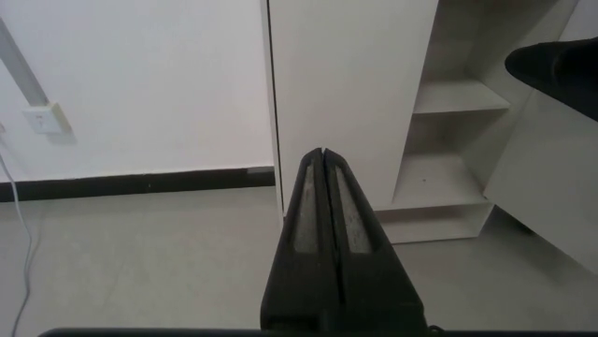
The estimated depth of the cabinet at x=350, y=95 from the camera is 419 mm.
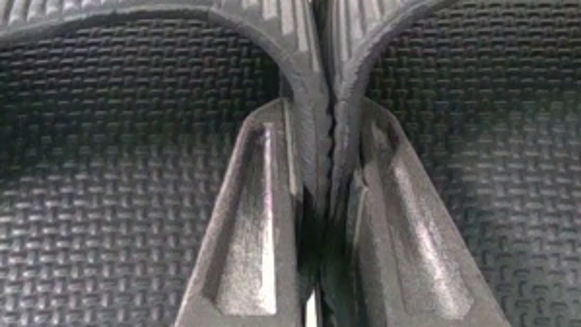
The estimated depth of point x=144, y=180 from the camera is 130 mm.
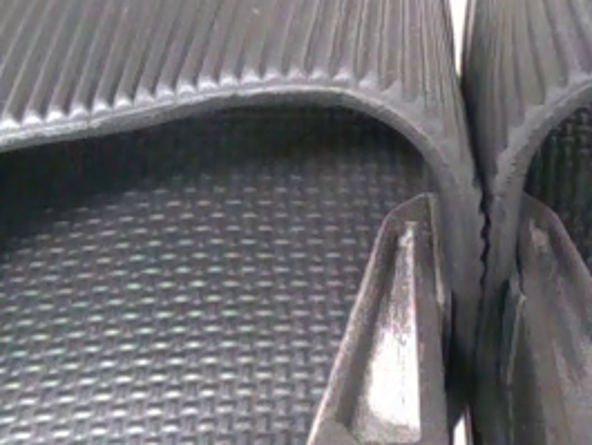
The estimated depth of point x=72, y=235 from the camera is 165 mm.
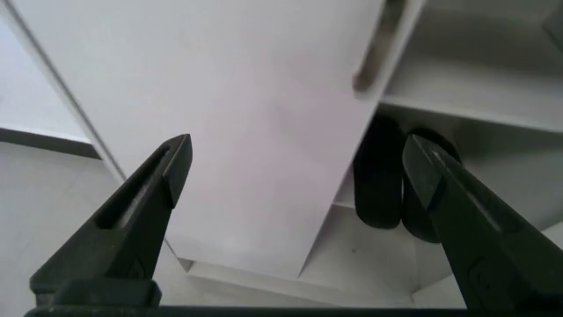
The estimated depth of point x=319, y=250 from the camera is 544 mm.
